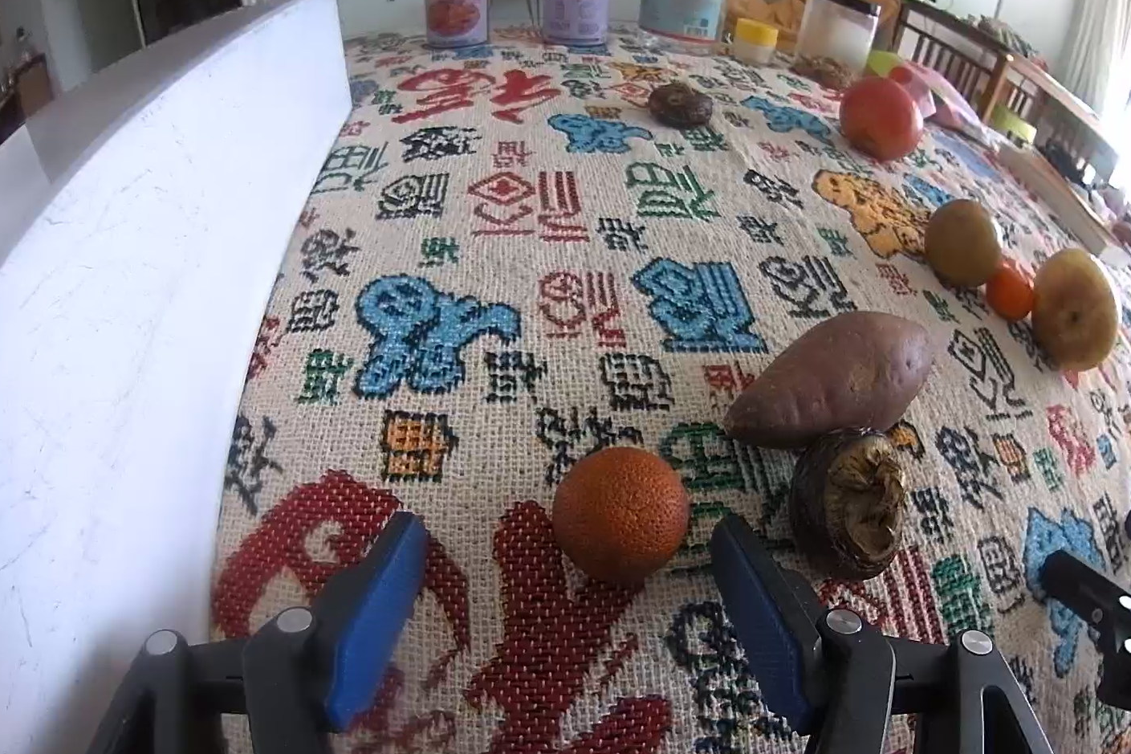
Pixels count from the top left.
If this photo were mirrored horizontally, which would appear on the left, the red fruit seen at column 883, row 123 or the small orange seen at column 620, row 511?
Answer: The red fruit
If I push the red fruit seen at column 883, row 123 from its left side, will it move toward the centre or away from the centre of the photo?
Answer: Away from the centre
